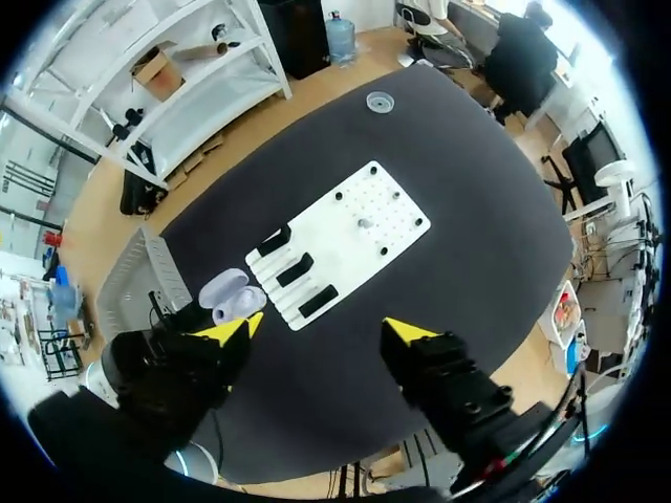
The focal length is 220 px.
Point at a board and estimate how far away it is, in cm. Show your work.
Pixel: (346, 235)
Opposite edges: (308, 206), (366, 282)
Apparent size = √((366 − 308)² + (282 − 206)²) = 96 px
Actual size ≈ 16.1 cm
Depth = focal length × actual size ÷ apparent size = 220 × 16.1 ÷ 96 = 36.9 cm
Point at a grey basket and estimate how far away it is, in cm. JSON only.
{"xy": [134, 280], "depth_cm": 42.2}
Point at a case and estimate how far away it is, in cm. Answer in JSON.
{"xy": [234, 296], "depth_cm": 17.3}
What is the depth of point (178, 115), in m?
1.28
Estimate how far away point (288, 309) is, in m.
0.36
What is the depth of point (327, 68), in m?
1.36
